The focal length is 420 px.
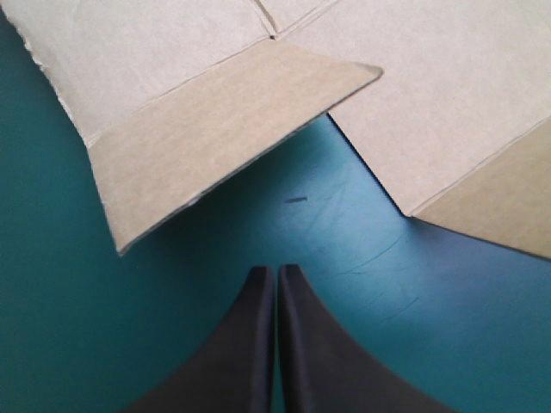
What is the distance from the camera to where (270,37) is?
20.3cm

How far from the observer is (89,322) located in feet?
0.620

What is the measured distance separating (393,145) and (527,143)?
0.055 meters

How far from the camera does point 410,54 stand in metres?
0.197

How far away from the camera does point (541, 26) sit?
195 millimetres

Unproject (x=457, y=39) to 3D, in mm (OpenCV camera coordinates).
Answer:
(85, -67, 197)

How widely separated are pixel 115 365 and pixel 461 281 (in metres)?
0.152

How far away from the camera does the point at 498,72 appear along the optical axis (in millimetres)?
193

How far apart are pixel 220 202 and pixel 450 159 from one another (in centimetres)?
10.4

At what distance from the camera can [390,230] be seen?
0.615 ft

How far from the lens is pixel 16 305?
0.630ft

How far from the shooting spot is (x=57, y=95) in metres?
0.202

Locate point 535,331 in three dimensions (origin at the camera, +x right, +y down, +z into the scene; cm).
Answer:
(10.8, 6.1, 17.7)

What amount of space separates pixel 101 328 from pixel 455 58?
0.199 m

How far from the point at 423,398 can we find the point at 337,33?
173mm

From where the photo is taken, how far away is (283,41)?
200 mm

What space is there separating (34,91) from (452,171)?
0.649 feet

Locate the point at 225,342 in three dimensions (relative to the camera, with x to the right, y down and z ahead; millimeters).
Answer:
(-9, 29, 79)
